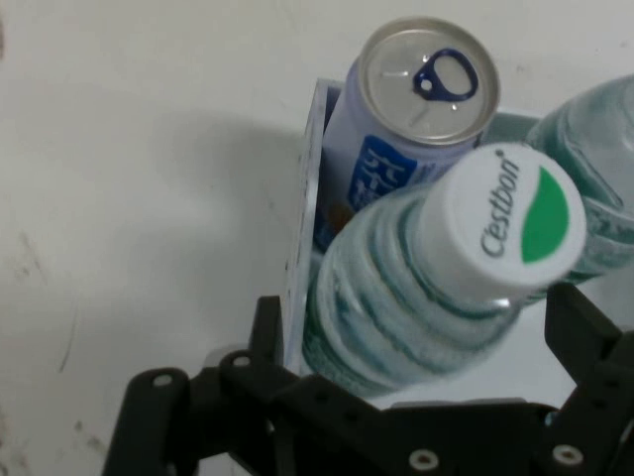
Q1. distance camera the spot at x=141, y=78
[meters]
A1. 0.338 m

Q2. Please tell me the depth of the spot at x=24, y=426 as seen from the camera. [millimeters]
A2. 271 mm

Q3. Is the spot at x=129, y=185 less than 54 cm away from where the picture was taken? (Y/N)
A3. Y

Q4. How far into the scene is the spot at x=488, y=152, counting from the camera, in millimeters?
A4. 126 mm

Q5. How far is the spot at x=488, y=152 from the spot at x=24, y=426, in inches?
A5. 9.6 in

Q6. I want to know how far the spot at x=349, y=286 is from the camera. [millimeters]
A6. 167 mm

